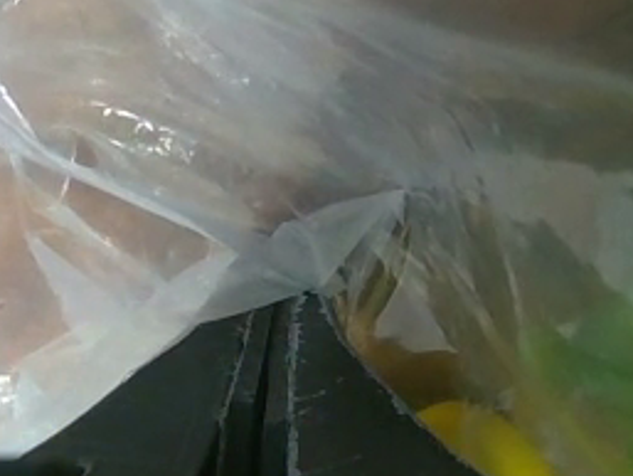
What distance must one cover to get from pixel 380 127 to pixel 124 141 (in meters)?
0.039

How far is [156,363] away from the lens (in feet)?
0.331

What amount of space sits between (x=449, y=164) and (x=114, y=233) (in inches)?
2.29

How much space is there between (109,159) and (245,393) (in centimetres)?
5.7

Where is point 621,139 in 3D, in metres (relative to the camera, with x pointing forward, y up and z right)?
(0.106, 0.011, 0.034)

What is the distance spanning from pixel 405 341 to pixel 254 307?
0.027 m

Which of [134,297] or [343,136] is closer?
[343,136]

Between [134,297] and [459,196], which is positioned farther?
[134,297]

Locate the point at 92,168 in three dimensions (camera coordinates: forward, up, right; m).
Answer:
(0.141, 0.010, -0.033)

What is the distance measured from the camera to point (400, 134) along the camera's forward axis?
4.78 inches

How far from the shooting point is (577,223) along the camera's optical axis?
11.6 centimetres

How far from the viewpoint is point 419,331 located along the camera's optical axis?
13.7cm

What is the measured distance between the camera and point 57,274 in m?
0.164

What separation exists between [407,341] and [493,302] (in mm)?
14

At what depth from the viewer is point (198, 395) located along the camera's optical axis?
0.092m

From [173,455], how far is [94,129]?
0.232 ft

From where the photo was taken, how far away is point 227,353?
0.340 ft

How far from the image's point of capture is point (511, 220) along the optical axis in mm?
122

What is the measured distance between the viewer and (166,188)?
140 millimetres

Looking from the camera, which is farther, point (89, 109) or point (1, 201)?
point (1, 201)

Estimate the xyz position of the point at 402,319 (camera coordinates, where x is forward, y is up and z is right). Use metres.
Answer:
(0.137, -0.011, 0.012)
